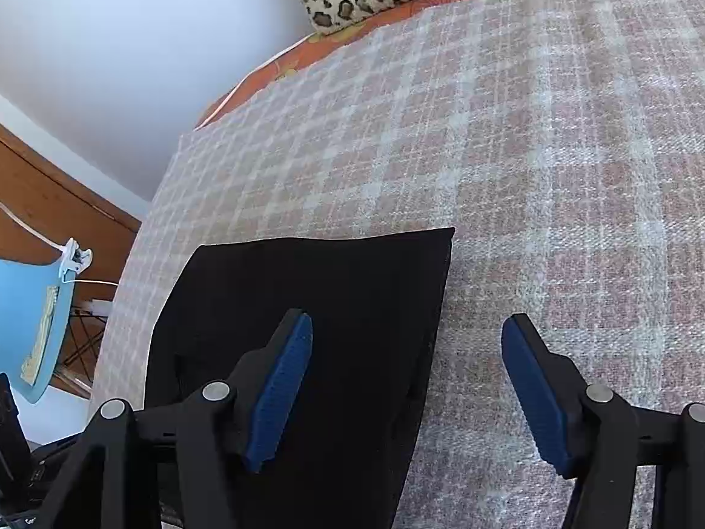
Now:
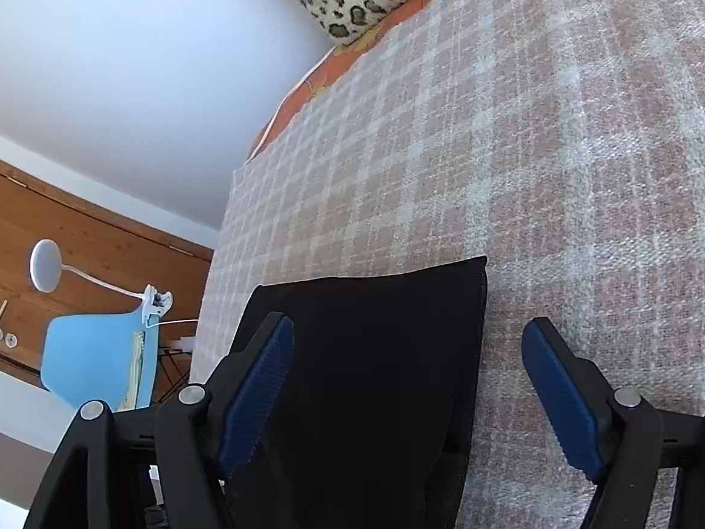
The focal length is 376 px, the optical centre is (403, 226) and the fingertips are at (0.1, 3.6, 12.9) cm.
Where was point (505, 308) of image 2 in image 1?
[465, 275]
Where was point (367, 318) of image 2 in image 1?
[329, 277]
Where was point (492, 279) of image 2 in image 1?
[455, 251]
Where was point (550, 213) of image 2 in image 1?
[513, 201]
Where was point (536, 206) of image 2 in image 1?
[500, 195]
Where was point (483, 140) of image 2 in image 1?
[456, 137]
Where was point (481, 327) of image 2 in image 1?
[443, 291]
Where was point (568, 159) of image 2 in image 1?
[533, 161]
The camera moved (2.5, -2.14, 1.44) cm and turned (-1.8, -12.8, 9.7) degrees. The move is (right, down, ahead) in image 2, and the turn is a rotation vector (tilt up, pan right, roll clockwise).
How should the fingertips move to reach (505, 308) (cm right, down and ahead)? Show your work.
Match in image 1: (465, 275)
Lens distortion: small
Without the rotation = (465, 275) rotated by (1.8, 12.8, -9.7) degrees = (562, 247)
Disparity in y = 247 − 308 = -61 px
Pixels from centre = 247 − 226 = 21 px
Depth = (focal length × move down − pixels from centre × move ahead) ÷ disparity = (376 × (-2.14) − 21 × 1.44) ÷ (-61) = (-804.64 − 30.24) ÷ (-61) = -834.88 ÷ (-61) = 13.7 cm
Right of the camera ≈ 3.9 cm
Down from the camera ≈ 3.1 cm
From the fingertips = (right, down, depth) − fingertips = (3.9, 3.1, 13.7) − (0.1, 3.6, 12.9) = (3.8, -0.5, 0.8) cm
Is that point where the fingertips would close? maybe
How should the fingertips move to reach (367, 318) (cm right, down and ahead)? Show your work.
Match in image 1: (329, 277)
Lens distortion: small
Without the rotation = (329, 277) rotated by (1.8, 12.8, -9.7) degrees = (422, 269)
Disparity in x = 422 − 367 = 55 px
Pixels from centre = 422 − 403 = 19 px
Depth = (focal length × move right − pixels from centre × move ahead) ÷ disparity = (376 × 2.5 − 19 × 1.44) ÷ 55 = (940 − 27.36) ÷ 55 = 912.64 ÷ 55 = 16.6 cm
Right of the camera = (x − centre x) × depth ÷ focal length = (367 − 403) × 16.6 ÷ 376 = -1.6 cm
Down from the camera = (y − centre y) × depth ÷ focal length = (318 − 226) × 16.6 ÷ 376 = 4.1 cm
From the fingertips = (right, down, depth) − fingertips = (-1.6, 4.1, 16.6) − (0.1, 3.6, 12.9) = (-1.7, 0.5, 3.7) cm
Is that point where the fingertips would close? no
